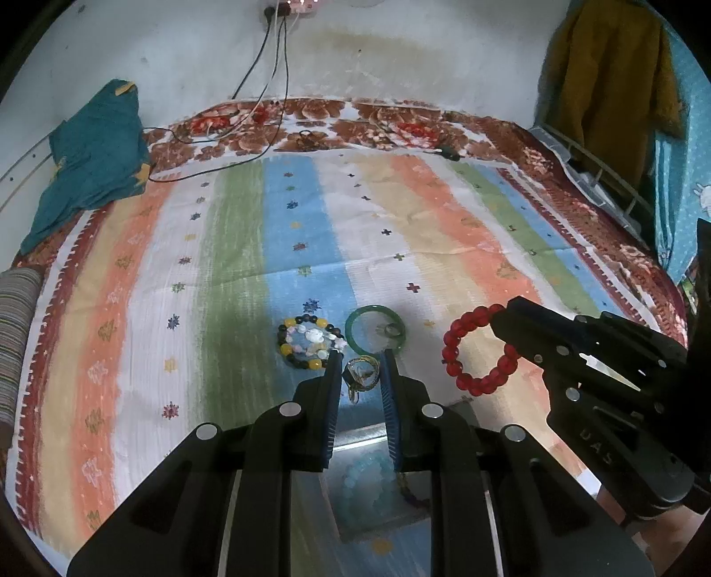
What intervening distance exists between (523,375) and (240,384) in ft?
1.150

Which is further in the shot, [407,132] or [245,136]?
[407,132]

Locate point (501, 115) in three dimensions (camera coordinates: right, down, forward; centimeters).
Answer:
(63.8, -80.4, 91.9)

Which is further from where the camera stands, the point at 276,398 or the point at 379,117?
the point at 379,117

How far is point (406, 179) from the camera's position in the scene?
58.8cm

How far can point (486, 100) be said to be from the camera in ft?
2.831

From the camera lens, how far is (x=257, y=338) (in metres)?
0.302

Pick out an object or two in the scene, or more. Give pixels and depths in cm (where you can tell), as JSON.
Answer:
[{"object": "green bangle", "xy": [376, 328]}, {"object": "yellow-and-black bracelet", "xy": [309, 341]}, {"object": "red bead bracelet", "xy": [478, 353]}, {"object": "small gold trinket", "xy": [362, 375]}, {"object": "pale blue bracelet", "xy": [367, 482]}, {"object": "striped bedspread", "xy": [422, 222], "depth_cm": 48.4}]

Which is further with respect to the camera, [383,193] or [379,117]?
[379,117]

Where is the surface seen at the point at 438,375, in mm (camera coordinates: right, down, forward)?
(91, 97, 300)

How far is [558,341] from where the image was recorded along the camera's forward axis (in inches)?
4.18

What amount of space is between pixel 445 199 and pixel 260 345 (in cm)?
48.0

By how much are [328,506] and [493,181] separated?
2.724 feet

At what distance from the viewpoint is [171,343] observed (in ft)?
0.894

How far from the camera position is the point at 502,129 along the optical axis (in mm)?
872

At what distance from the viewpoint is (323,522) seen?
18.1 centimetres

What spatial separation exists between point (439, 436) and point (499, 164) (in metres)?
0.991

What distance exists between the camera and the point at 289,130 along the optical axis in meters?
0.686
